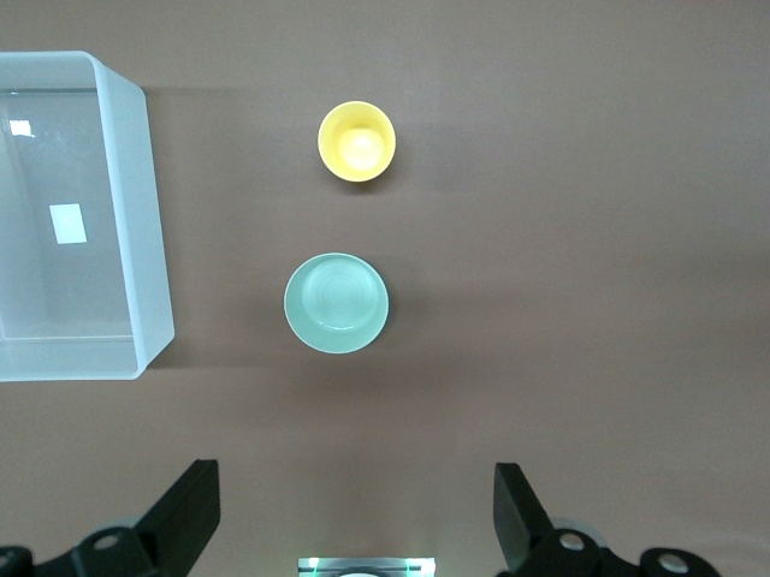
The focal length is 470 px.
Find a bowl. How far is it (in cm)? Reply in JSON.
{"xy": [335, 297], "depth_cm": 58.8}
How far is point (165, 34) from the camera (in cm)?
51.4
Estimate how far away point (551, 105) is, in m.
0.53
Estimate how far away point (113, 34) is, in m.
0.51
